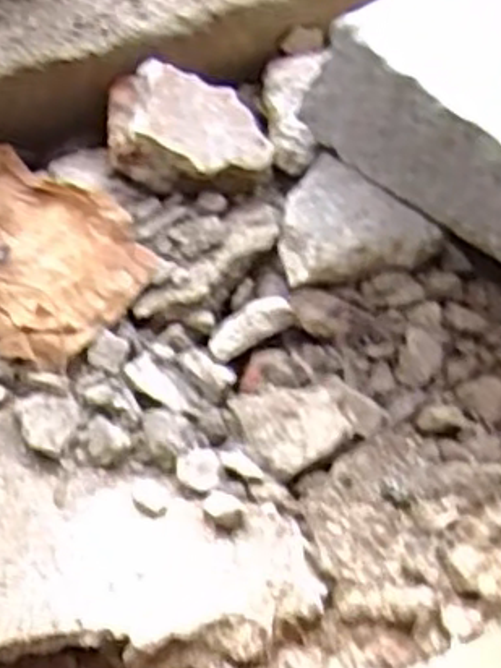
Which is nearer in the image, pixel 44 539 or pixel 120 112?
pixel 44 539

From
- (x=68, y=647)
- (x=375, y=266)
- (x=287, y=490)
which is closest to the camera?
(x=68, y=647)

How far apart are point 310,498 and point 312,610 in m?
0.065

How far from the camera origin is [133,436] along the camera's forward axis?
580 mm

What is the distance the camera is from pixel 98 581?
514 mm

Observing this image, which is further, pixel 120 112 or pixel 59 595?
pixel 120 112

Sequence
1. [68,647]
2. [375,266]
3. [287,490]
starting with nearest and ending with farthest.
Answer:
[68,647] < [287,490] < [375,266]

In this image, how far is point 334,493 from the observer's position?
0.566 metres

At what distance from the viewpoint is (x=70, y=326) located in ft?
2.000

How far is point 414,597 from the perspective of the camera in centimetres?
54.0

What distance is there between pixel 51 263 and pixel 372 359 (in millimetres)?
220

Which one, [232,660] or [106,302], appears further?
[106,302]

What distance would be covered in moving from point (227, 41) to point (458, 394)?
0.318 metres

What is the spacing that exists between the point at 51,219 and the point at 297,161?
18.6cm

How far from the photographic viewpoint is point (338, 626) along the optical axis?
1.749 feet

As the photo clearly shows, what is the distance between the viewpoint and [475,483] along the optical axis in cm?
56.7

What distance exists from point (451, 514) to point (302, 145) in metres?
0.283

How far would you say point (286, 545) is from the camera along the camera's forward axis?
0.547m

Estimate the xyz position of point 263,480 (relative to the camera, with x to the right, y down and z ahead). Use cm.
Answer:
(0.6, 8.4, 56.8)

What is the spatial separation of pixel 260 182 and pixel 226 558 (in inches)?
10.80

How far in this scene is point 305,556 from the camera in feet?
1.776

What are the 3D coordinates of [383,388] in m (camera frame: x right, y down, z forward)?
(0.081, 0.033, 0.608)

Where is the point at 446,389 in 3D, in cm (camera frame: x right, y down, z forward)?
(11.9, 3.3, 60.4)
